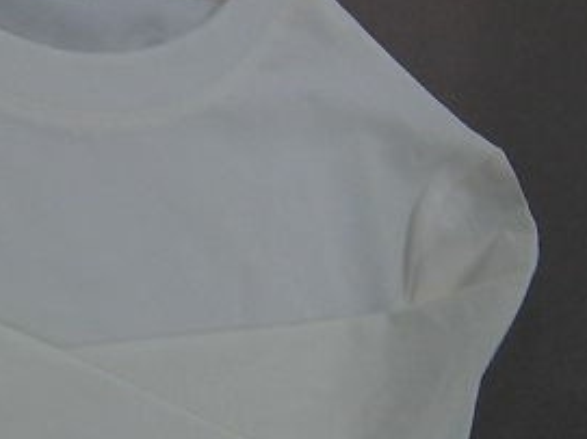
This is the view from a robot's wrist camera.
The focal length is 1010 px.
Q1. how far away is point <133, 113> from the camera in this shot
Measure in millimeters. A rough figure will do. Spell it out.
A1. three hundred sixty-five millimetres

Q2. Estimate the distance between the camera and point <226, 316>. Measure in millimeters. A rough figure will do. Spell it out.
A2. three hundred seventy-three millimetres

Q3. Tell me the distance between the camera and point <211, 7>. Measure in millimeters. A rough figure will do. Spell it out.
A3. three hundred ninety-three millimetres

Q4. Estimate how far from the lens point <3, 130> is. Measure in millimeters. A rough figure will do. Spell it out.
A4. three hundred thirty-four millimetres

Q5. Taking 200 millimetres as the threshold, is point <570, 161> beyond it from the camera? Yes or no?
A5. yes

Q6. Report the depth value at point <42, 219>. Measure in millimeters. A rough figure will do. Spell it out.
A6. three hundred thirty-seven millimetres

Q7. Estimate the real-world distance between point <42, 219> and point <133, 113>. Measure in millimeters. A rough figure will do. Spell it out.
A7. fifty-five millimetres

